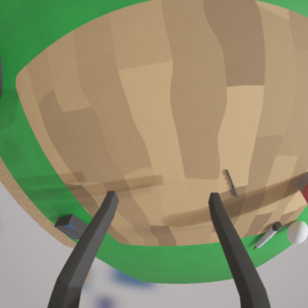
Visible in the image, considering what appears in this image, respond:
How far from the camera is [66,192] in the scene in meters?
0.209

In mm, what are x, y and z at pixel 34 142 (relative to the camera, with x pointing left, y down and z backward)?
(166, -16, -158)

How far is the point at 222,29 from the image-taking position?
2.79 inches

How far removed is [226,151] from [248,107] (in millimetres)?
47

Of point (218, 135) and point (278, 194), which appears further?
point (278, 194)

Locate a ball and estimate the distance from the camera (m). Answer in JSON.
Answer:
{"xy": [297, 231], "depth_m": 0.173}

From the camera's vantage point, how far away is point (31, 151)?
0.554 feet

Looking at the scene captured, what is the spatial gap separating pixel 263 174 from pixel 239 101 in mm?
99

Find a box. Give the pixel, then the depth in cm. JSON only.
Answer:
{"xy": [71, 226], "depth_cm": 23.5}

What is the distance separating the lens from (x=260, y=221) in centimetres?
20.0

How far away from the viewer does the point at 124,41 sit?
87mm

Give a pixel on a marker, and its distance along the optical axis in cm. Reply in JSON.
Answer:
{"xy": [268, 234], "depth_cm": 21.3}

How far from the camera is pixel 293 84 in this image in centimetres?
7.7

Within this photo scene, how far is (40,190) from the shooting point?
0.747 feet

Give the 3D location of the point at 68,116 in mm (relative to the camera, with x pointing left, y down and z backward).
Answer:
(87, -37, -130)

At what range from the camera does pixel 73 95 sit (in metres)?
0.116

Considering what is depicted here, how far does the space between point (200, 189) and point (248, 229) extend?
173 millimetres

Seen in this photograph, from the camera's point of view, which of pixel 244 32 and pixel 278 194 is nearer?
pixel 244 32

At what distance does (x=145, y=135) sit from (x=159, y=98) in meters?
0.036
